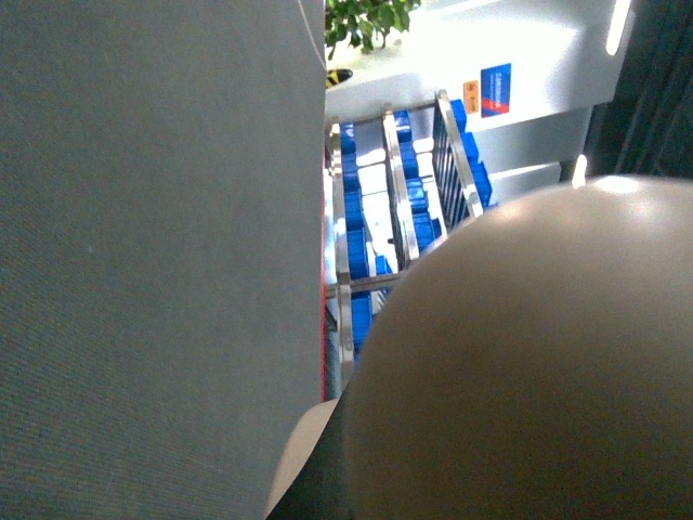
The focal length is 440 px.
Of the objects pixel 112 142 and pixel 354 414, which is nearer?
pixel 354 414

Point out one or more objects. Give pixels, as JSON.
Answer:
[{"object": "blue sign", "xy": [495, 89]}]

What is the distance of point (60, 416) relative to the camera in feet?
0.70

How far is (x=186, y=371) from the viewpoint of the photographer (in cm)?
33.1

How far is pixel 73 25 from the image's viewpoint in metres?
0.26

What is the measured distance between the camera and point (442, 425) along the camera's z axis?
6.3 centimetres

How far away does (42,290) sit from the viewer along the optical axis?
215 millimetres

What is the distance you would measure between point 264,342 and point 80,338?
0.892 ft

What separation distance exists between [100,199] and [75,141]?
0.04 metres

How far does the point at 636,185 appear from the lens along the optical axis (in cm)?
7.7

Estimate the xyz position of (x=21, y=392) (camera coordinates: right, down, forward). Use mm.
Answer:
(-154, 57, 197)

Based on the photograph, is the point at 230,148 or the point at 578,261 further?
the point at 230,148

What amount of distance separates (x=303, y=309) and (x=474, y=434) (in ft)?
2.05

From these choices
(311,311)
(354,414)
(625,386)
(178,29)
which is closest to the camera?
(625,386)

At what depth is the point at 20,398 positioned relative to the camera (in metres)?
0.20

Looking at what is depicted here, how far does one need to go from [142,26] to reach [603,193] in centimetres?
38.6

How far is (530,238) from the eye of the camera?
0.07 meters

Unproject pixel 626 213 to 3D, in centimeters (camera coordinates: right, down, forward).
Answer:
(4.2, -0.8, 6.7)
